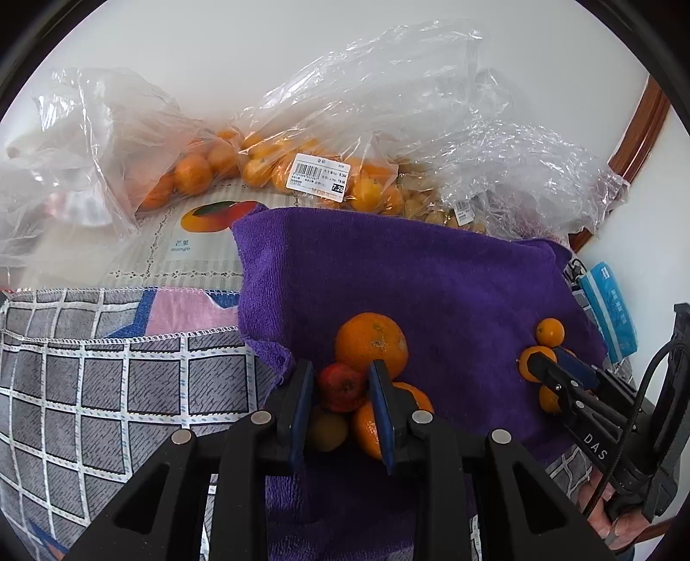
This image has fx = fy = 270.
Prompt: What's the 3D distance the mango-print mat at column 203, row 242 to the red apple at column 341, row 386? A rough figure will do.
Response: 15 centimeters

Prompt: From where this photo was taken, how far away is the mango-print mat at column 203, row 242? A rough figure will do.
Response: 18 centimeters

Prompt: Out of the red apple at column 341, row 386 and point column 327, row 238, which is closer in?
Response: The red apple at column 341, row 386

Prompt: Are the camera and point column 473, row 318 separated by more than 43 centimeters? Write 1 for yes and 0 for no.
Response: 0

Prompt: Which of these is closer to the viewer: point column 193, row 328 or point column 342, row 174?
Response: Point column 193, row 328

